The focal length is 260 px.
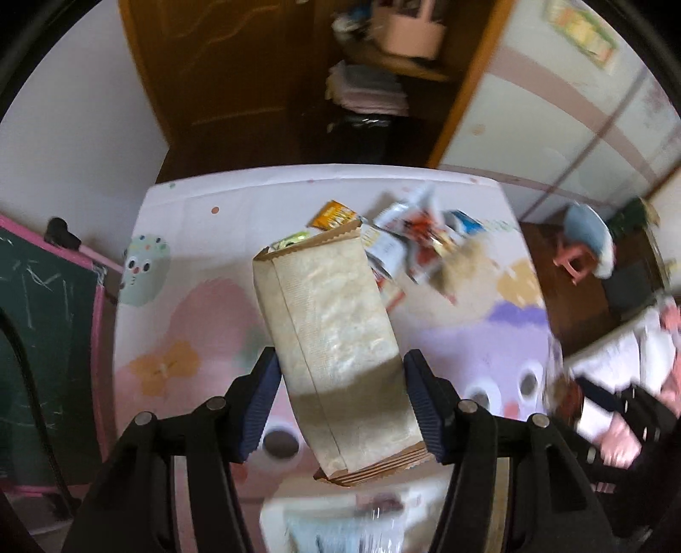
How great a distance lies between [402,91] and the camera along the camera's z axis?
0.80 meters

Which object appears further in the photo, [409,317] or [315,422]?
[409,317]

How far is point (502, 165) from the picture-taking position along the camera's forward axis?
2.664 feet

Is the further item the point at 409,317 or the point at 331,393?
the point at 409,317

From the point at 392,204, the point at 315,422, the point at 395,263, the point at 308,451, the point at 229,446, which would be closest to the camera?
the point at 229,446

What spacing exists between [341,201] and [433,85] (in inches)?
25.65

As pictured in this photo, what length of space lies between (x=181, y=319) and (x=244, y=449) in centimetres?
27.5

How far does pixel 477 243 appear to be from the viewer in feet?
0.96

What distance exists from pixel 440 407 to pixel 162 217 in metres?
0.42

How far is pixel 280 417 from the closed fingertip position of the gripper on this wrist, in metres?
0.17

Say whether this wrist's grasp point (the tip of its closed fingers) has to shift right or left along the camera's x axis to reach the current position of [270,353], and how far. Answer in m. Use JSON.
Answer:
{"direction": "left", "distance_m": 0.029}

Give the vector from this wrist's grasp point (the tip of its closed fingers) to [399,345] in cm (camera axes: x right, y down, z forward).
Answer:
(7.1, 3.1, 16.3)

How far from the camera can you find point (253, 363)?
0.896 ft

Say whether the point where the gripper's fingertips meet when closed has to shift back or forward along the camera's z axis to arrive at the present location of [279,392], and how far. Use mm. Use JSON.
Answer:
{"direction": "forward", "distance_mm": 135}

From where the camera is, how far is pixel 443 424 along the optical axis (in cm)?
6.5

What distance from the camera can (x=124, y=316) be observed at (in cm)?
27.1

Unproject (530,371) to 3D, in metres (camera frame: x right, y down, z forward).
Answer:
(0.280, 0.121, 0.292)

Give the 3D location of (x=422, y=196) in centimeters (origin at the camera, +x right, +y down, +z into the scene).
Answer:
(10.3, -11.3, 29.7)

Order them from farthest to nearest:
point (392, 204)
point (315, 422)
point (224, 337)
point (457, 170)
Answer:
1. point (457, 170)
2. point (392, 204)
3. point (224, 337)
4. point (315, 422)

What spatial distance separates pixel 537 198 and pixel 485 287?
116.3 cm

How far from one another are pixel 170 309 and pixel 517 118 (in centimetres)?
104.4

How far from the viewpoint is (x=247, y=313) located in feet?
0.96

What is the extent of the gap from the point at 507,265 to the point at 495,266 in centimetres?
2.7

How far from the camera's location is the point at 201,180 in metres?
0.35

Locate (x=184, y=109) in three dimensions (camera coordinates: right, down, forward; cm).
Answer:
(-79.4, -92.3, 94.1)

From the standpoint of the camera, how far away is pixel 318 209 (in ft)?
1.14

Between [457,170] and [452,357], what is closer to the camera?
[452,357]
